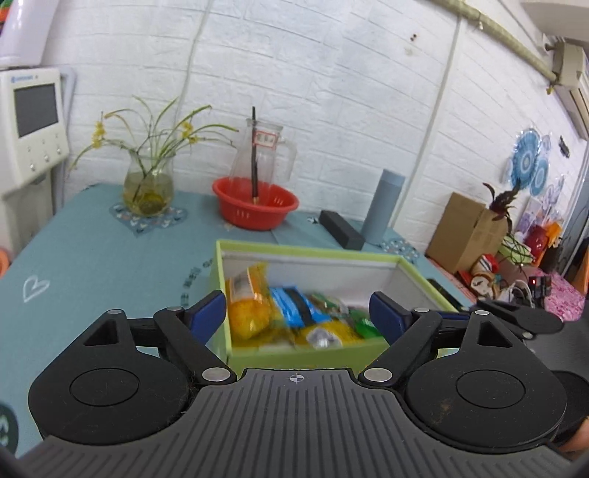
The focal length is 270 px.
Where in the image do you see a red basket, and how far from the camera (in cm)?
(258,211), 51.6 cm

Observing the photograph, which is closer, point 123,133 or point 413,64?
point 123,133

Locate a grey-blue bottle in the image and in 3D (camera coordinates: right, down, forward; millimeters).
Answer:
[382,205], at (196, -61, 636)

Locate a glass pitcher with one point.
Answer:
(265, 154)

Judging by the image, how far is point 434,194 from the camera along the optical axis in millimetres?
849

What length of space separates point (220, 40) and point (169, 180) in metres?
0.331

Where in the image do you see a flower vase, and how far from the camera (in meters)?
[148, 188], 0.460 meters

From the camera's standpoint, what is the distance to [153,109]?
511 millimetres

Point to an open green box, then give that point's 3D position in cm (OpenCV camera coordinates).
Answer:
[302, 353], at (0.2, 9.3, 19.5)

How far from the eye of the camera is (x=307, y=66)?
1.849ft

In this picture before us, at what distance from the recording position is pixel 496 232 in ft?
2.644

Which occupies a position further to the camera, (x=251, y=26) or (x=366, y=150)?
(x=366, y=150)

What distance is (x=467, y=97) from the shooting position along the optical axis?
2.319ft

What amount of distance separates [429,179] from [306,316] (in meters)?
0.715

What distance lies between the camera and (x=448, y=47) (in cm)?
61.0

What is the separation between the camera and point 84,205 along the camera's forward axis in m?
0.428

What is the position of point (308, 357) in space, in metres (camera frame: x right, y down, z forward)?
(0.007, 0.099, 0.199)

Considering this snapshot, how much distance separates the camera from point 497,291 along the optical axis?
73.0 centimetres

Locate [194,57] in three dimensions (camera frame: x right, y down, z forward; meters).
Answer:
(-0.232, -0.381, 0.485)

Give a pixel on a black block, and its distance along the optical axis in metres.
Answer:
[341, 229], 0.622 metres

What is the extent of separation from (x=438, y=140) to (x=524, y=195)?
2.482 ft

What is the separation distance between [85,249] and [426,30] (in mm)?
952

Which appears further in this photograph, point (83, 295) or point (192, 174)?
point (192, 174)
